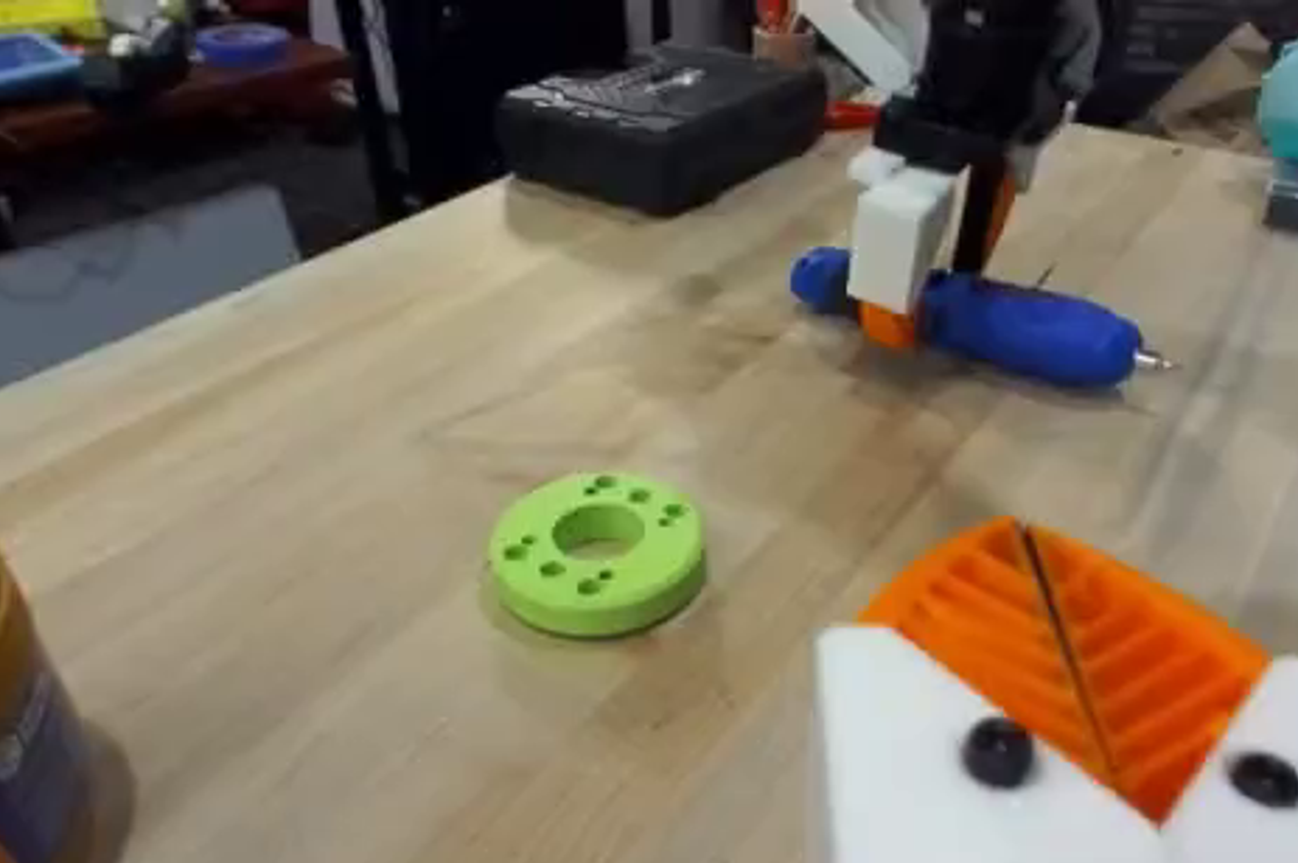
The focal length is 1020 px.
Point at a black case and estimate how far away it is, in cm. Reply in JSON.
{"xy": [640, 138], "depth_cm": 71.0}
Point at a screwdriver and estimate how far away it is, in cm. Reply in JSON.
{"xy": [1044, 334], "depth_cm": 53.9}
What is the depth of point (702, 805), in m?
0.341
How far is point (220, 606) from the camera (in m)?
0.412
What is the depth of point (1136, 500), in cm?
48.1
